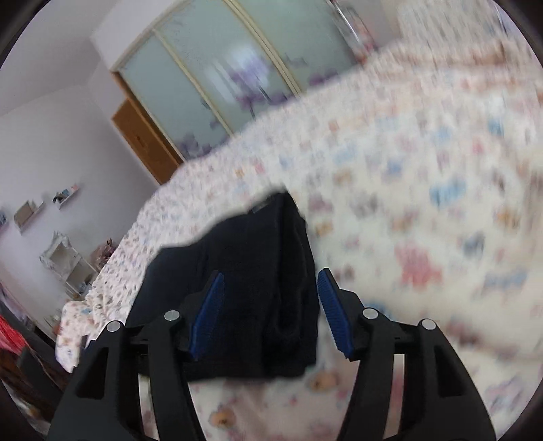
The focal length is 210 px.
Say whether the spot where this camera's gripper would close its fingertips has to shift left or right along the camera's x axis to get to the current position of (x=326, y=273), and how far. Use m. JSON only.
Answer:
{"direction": "right", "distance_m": 0.028}

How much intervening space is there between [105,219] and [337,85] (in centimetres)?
289.8

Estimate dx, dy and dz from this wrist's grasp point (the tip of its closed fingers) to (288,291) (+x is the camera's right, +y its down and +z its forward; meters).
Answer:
(0.013, 0.021, 0.033)

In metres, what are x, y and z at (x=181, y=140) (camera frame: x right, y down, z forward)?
(-1.094, -0.971, 2.240)

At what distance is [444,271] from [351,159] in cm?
24.6

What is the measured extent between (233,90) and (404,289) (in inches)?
89.93

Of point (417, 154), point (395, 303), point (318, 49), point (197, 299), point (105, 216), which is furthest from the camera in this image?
point (105, 216)

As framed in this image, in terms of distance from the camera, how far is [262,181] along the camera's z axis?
1.461ft

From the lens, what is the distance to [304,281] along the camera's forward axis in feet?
0.546

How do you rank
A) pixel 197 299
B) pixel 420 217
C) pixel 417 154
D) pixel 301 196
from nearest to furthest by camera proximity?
pixel 197 299
pixel 420 217
pixel 417 154
pixel 301 196

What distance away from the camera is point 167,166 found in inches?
114.27

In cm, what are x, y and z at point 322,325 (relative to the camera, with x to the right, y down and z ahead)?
(4.0, 8.1, 14.4)

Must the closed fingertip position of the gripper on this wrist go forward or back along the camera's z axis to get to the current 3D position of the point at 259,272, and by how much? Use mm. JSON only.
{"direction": "forward", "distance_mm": 51}

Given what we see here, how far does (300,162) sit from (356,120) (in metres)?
0.175

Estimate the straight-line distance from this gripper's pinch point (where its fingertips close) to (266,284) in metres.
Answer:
0.042

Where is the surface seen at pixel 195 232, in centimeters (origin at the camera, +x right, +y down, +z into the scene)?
(-17.3, 2.8, 45.8)

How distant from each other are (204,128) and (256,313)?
2394mm

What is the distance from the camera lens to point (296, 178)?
372 millimetres

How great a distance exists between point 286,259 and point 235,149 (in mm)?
948

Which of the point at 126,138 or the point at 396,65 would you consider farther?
the point at 126,138

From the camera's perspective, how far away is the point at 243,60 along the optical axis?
164.7 cm

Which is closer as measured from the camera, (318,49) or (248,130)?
(248,130)

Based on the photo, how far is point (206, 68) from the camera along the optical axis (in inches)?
66.60

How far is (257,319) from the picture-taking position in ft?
0.481

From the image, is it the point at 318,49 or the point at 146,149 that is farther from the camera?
the point at 146,149

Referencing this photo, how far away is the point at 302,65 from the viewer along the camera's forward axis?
1640mm

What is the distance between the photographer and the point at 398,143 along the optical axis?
268mm
